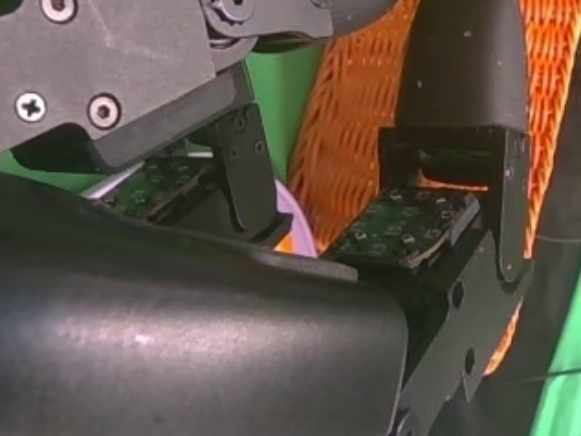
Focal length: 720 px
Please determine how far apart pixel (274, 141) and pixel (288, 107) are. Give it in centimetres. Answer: 1.9
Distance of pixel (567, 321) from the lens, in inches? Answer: 32.5
